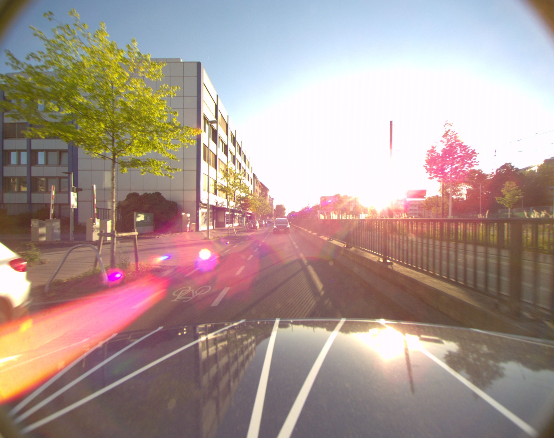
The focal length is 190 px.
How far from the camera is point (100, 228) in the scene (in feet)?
33.9

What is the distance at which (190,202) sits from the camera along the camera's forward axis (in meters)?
20.6

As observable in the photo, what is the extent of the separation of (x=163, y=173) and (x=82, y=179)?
22.9 meters

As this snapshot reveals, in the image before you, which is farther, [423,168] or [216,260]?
[423,168]

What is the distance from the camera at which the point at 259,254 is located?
30.7 feet

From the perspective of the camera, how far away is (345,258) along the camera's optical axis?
21.2ft

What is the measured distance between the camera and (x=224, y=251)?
10.7 meters

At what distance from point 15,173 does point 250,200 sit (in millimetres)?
29058

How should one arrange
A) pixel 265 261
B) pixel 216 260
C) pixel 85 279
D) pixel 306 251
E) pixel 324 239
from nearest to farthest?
1. pixel 85 279
2. pixel 265 261
3. pixel 216 260
4. pixel 306 251
5. pixel 324 239

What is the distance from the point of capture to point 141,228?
602 inches

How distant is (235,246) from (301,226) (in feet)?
35.1

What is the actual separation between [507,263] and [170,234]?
19.6 metres

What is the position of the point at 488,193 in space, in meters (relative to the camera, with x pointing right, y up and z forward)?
(64.53, 8.51, 59.64)

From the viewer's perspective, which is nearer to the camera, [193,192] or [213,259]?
[213,259]

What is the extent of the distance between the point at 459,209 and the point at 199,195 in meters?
96.9

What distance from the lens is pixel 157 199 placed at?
17505 mm

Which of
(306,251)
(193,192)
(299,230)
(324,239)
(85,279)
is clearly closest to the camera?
(85,279)

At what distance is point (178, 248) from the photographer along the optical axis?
1034 centimetres

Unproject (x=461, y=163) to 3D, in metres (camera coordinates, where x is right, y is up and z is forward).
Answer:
(10.27, 3.21, 10.88)

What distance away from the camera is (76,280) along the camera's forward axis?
16.6ft

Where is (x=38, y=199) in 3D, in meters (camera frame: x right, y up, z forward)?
(-29.63, 2.66, 24.02)

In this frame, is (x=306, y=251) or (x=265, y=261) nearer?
(x=265, y=261)

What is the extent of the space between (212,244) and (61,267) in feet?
27.4
